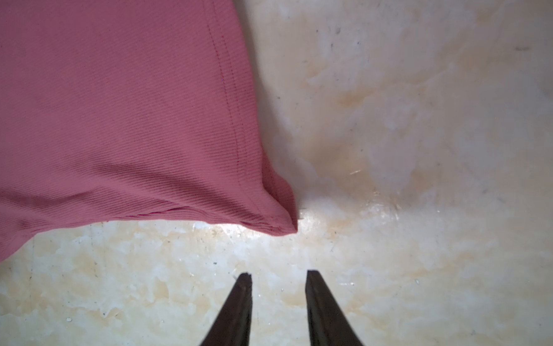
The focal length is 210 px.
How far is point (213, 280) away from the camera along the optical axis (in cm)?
16.3

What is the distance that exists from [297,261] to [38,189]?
21.3 cm

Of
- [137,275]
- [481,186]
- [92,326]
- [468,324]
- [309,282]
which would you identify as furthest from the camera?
[92,326]

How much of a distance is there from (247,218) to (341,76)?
0.311 ft

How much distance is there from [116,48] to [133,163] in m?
0.067

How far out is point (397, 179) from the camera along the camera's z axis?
11.8cm

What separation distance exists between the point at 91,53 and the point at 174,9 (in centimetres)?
6.3

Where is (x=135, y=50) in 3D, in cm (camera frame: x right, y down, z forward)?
(-8.5, -6.9, 12.6)

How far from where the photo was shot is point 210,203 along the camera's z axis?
142 millimetres

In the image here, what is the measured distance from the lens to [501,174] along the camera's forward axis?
0.354 ft

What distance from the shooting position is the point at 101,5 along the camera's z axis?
0.403 ft

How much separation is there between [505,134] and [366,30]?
85 mm

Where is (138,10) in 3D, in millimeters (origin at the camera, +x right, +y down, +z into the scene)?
(-79, -87, 120)

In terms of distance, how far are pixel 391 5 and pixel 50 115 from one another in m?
0.223

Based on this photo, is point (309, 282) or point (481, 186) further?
point (481, 186)

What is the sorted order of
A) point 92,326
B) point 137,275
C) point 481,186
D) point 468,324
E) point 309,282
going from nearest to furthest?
point 309,282 < point 481,186 < point 468,324 < point 137,275 < point 92,326

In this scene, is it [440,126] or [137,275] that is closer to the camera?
[440,126]

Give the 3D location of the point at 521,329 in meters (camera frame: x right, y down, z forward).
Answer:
(0.150, 0.090, 0.127)

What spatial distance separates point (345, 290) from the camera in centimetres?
14.3

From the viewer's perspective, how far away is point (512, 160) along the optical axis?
105 mm

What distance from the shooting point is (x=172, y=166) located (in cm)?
14.2

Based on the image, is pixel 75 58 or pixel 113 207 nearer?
pixel 75 58

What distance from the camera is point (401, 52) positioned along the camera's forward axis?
103mm
